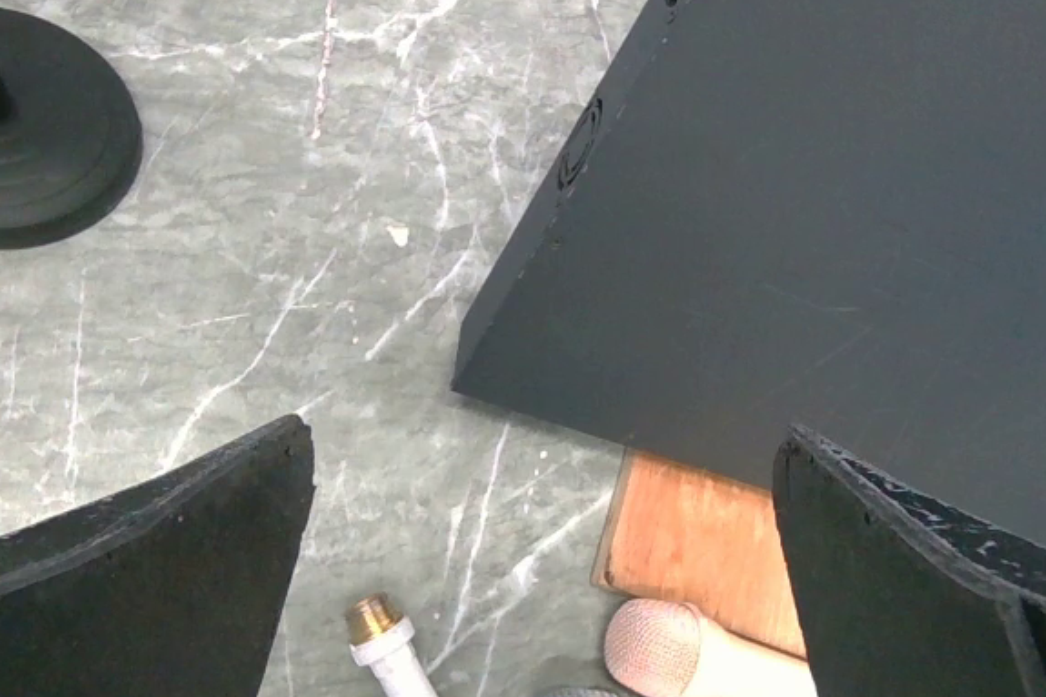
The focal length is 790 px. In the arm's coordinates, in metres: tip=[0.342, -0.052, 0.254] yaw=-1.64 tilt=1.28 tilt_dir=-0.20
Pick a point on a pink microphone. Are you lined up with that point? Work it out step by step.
Pink microphone: pixel (681, 661)
Going straight down, the gripper lands at: (333, 553)
Offset right in the picture ≈ 0.154 m
Offset up in the picture ≈ -0.043 m
Picture right, in the arm's axes = (cos(yaw), sin(yaw)) = (cos(-1.64), sin(-1.64)) = (-0.069, -0.998)
Picture up, in the arm's axes = (-sin(yaw), cos(yaw)) = (0.998, -0.069)
Move = offset right × picture right + offset up × picture up = 0.154 × (-0.069, -0.998) + (-0.043) × (0.998, -0.069) = (-0.054, -0.151) m
Goal = tip + move = (0.342, -0.052) + (-0.054, -0.151) = (0.288, -0.203) m
Length of the move = √((-0.054)² + (-0.151)²) = 0.160 m
Lined up (within 0.02 m)? 0.160 ≥ 0.02, so no
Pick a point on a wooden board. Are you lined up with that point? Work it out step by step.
Wooden board: pixel (692, 537)
Going straight down, the gripper lands at: (333, 553)
Offset right in the picture ≈ 0.182 m
Offset up in the picture ≈ 0.018 m
Picture right, in the arm's axes = (cos(yaw), sin(yaw)) = (cos(-1.64), sin(-1.64)) = (-0.069, -0.998)
Picture up, in the arm's axes = (-sin(yaw), cos(yaw)) = (0.998, -0.069)
Move = offset right × picture right + offset up × picture up = 0.182 × (-0.069, -0.998) + 0.018 × (0.998, -0.069) = (0.005, -0.183) m
Goal = tip + move = (0.342, -0.052) + (0.005, -0.183) = (0.347, -0.235) m
Length of the move = √(0.005² + (-0.183)²) = 0.183 m
Lined up (within 0.02 m)? 0.183 ≥ 0.02, so no
